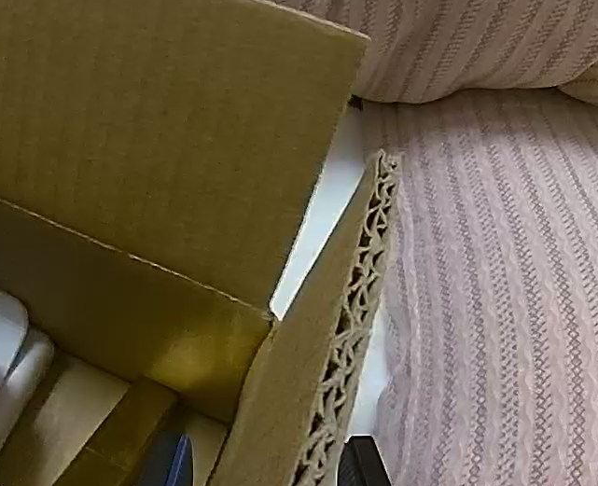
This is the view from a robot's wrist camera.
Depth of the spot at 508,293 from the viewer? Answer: 204 mm
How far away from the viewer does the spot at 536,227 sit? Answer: 222 mm
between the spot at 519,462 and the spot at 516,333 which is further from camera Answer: The spot at 516,333
